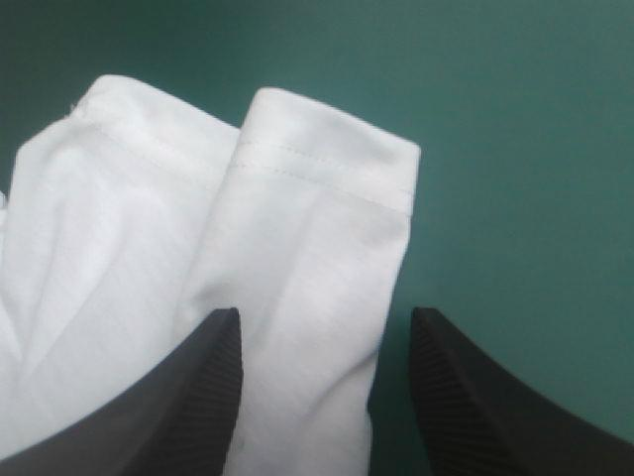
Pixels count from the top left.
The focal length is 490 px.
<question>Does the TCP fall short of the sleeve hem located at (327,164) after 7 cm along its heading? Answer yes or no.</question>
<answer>no</answer>
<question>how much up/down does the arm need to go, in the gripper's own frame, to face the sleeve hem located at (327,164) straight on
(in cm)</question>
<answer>up: 3.5 cm</answer>
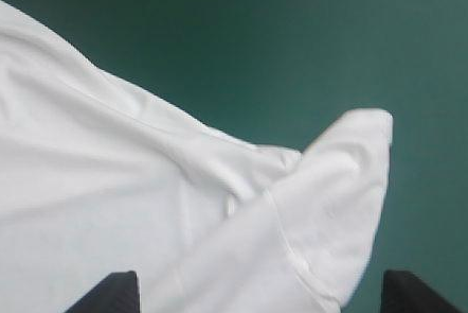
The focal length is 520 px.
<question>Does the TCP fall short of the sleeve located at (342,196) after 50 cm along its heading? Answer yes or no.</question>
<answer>no</answer>
